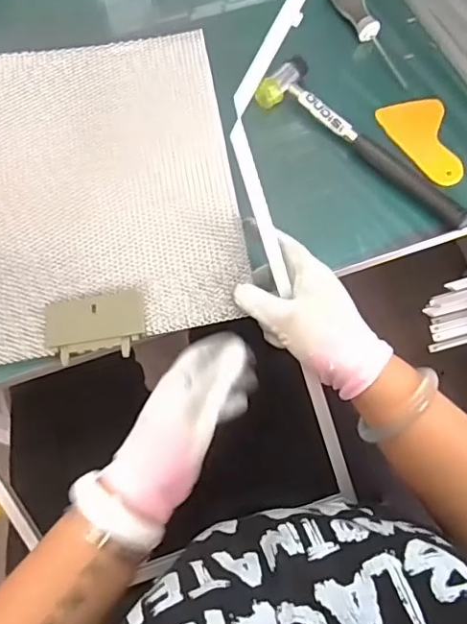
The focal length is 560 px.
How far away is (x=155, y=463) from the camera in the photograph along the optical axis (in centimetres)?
37.5

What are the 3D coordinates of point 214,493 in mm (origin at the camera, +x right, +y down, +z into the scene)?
(-19, 181, 554)

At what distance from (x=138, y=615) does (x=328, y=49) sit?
614 millimetres

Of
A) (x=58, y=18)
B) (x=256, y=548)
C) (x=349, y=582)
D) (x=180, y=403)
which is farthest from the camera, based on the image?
(x=58, y=18)

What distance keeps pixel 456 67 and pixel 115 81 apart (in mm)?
364

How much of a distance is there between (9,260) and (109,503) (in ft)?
0.847

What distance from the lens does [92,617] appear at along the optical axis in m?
0.365

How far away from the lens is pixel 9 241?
1.714 ft

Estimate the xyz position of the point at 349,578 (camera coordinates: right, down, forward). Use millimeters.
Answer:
(63, 145, 302)

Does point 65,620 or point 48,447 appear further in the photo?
point 48,447

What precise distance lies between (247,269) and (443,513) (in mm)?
247

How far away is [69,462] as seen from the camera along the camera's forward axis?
2.102ft

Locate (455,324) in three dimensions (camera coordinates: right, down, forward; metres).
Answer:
(0.286, 0.016, 0.724)

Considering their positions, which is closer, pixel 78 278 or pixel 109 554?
pixel 109 554

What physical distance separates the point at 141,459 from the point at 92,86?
40.6 cm

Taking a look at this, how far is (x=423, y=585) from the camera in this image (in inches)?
11.12

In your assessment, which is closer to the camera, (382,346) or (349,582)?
(349,582)

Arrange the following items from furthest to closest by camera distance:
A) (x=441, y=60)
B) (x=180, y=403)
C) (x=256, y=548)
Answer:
(x=441, y=60) > (x=180, y=403) > (x=256, y=548)

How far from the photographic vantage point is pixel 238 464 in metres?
0.561

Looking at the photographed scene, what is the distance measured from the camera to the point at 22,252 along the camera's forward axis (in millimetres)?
517

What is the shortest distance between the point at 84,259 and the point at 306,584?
33.5cm

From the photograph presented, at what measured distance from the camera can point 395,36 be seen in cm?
67.5

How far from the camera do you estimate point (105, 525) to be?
1.189 feet
